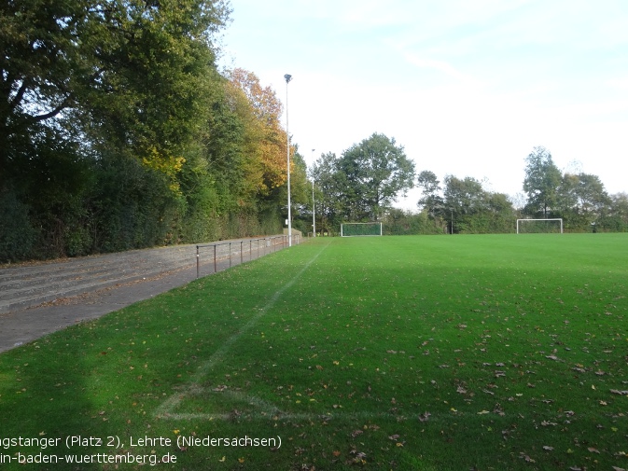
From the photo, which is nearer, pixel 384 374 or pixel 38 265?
pixel 384 374

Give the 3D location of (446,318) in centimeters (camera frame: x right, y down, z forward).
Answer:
(236, 149, 902)

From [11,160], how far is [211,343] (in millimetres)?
12314

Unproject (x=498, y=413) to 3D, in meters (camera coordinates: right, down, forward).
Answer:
(1.65, 1.60, 4.55)

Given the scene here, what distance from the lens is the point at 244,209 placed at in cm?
4605

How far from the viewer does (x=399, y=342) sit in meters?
7.19

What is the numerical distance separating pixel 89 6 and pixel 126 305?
7.61 m

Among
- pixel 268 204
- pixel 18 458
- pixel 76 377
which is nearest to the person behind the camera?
pixel 18 458

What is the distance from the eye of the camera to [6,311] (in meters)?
9.59

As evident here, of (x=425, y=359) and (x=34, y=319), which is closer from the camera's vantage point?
(x=425, y=359)

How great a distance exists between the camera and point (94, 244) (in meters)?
20.4

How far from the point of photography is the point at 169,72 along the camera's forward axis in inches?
569

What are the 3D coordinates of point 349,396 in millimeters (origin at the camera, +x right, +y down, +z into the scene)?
(347, 1608, 4947)

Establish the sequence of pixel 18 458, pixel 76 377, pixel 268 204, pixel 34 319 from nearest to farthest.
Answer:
1. pixel 18 458
2. pixel 76 377
3. pixel 34 319
4. pixel 268 204

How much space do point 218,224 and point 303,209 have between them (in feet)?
135

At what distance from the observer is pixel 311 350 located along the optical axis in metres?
6.77

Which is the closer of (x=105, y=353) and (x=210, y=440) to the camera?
(x=210, y=440)

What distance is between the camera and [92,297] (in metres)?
11.9

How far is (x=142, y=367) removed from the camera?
5.96m

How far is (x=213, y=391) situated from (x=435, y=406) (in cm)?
223

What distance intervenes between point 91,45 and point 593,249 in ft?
95.7

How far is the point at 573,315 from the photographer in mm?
9314

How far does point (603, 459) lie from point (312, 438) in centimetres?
212
